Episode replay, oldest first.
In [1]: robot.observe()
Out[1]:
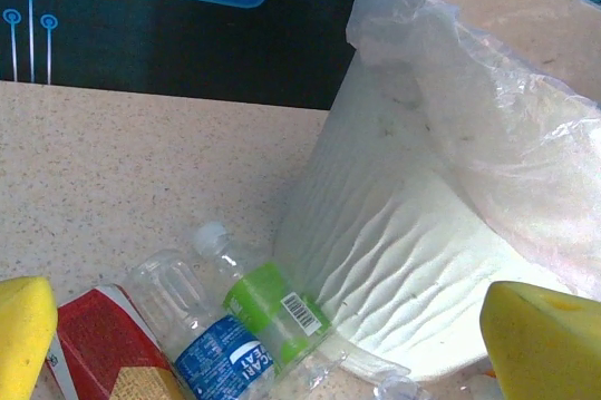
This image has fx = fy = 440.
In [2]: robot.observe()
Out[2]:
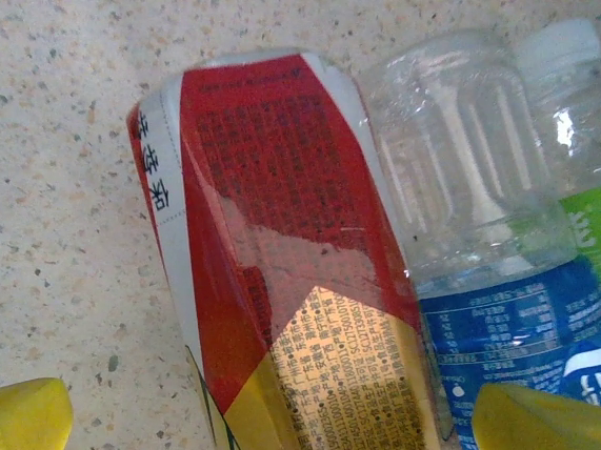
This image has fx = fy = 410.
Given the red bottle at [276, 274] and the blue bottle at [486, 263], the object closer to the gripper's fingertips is the red bottle.
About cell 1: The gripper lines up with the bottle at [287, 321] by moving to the right.
